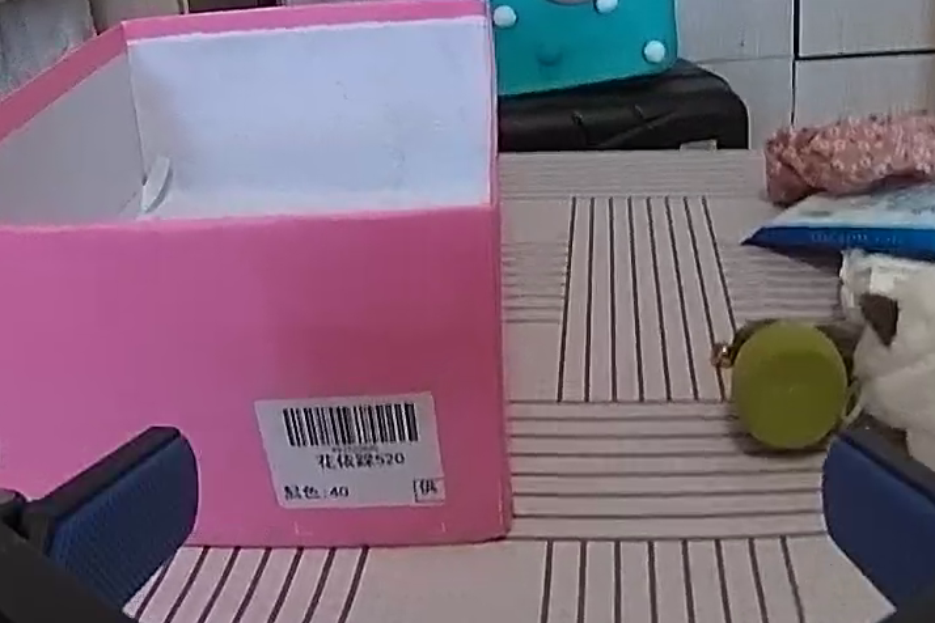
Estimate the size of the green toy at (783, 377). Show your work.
Actual size ≈ 4.3 cm
Edge pixels: (783, 321), (783, 450)
Size in the image = 450 − 321 = 129 px
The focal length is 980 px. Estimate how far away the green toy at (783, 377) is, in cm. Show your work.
Depth = focal length × actual size / size in the image = 980 × 4.3 / 129 = 32.7 cm
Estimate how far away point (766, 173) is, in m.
0.55
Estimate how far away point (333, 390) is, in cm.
25.6
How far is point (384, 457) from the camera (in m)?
0.27
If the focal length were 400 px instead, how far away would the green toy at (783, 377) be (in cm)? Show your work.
Depth = focal length × actual size / size in the image = 400 × 4.3 / 129 = 13.3 cm
